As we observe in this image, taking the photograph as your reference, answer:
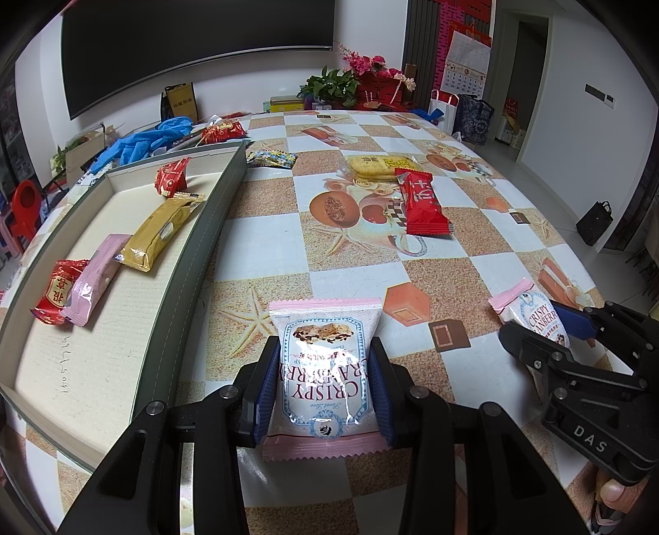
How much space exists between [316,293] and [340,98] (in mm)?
1315

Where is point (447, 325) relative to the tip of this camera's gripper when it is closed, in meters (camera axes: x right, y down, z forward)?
(0.075, -0.008, 0.006)

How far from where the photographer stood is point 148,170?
228 mm

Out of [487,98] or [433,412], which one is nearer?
[433,412]

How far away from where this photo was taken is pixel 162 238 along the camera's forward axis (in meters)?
0.157

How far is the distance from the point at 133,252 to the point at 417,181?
0.239 meters

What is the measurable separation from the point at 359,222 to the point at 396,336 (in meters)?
0.098

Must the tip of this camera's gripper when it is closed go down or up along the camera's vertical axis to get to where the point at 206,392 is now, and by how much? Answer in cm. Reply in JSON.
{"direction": "down", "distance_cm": 2.1}

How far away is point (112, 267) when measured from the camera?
5.51 inches

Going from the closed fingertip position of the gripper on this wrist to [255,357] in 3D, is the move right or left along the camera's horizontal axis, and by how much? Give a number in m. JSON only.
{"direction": "left", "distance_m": 0.034}

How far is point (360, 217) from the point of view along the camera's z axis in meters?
0.197

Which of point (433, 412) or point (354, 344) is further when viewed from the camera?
point (354, 344)

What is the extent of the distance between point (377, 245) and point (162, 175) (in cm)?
20.6

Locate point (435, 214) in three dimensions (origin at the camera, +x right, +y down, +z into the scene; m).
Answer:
(0.088, -0.052, 0.181)

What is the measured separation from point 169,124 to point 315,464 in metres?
0.549

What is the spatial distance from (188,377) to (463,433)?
126mm

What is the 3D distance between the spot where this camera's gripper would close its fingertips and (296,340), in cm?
2.6

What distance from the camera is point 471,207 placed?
22.2cm

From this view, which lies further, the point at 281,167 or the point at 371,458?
the point at 281,167

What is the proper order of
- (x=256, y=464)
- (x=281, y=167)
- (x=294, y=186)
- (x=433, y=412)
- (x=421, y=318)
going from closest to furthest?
(x=433, y=412)
(x=256, y=464)
(x=421, y=318)
(x=294, y=186)
(x=281, y=167)

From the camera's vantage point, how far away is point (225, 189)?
18.1 cm

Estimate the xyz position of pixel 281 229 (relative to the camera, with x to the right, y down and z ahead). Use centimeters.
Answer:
(-3.1, -3.8, 18.5)

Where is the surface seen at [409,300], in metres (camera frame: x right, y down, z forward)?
(0.052, 0.012, 0.147)

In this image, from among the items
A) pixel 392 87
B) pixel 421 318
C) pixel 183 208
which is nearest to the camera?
pixel 421 318

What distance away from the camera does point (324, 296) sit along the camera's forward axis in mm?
148

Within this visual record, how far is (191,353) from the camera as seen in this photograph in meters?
0.120

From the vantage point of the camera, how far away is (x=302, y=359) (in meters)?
0.103
